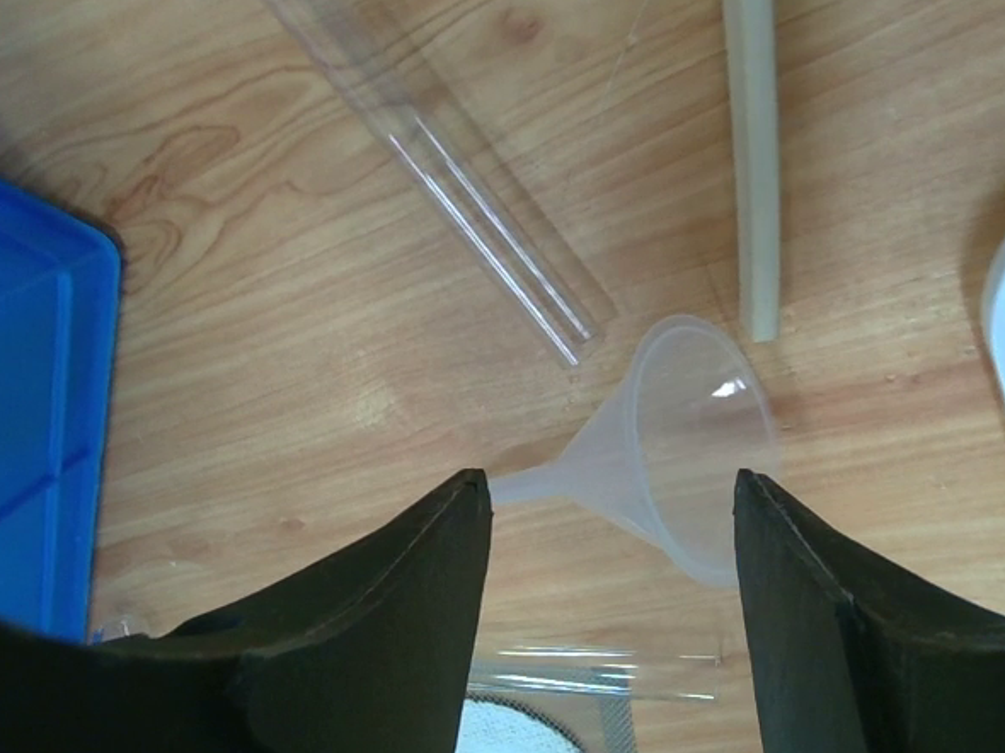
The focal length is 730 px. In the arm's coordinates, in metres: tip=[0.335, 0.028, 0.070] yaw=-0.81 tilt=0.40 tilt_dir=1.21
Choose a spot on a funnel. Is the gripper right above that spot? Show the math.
Funnel: at (680, 430)
Spot straight below the gripper: (629, 358)
Error right in the image ≈ 0.015 m
Error up in the image ≈ -0.017 m
Image right, in the arm's axes = (cos(yaw), sin(yaw)) = (cos(-0.81), sin(-0.81)) = (0.689, -0.724)
Image up, in the arm's axes = (-sin(yaw), cos(yaw)) = (0.724, 0.689)
Move = error right × image right + error up × image up = 0.015 × (0.689, -0.724) + (-0.017) × (0.724, 0.689) = (-0.002, -0.023) m
Goal = tip + move = (0.335, 0.028) + (-0.002, -0.023) = (0.333, 0.005) m
Length of the move = √((-0.002)² + (-0.023)²) = 0.023 m
Lined up (within 0.02 m)? 0.023 ≥ 0.02, so no
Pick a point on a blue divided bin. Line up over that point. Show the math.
Blue divided bin: at (9, 268)
Spot straight below the gripper: (629, 358)
Error right in the image ≈ -0.153 m
Error up in the image ≈ 0.028 m
Image right, in the arm's axes = (cos(yaw), sin(yaw)) = (cos(-0.81), sin(-0.81)) = (0.689, -0.724)
Image up, in the arm's axes = (-sin(yaw), cos(yaw)) = (0.724, 0.689)
Move = error right × image right + error up × image up = -0.153 × (0.689, -0.724) + 0.028 × (0.724, 0.689) = (-0.085, 0.130) m
Goal = tip + move = (0.335, 0.028) + (-0.085, 0.130) = (0.250, 0.158) m
Length of the move = √((-0.085)² + 0.130²) = 0.155 m
Lined up already (within 0.02 m)? 0.155 ≥ 0.02, so no
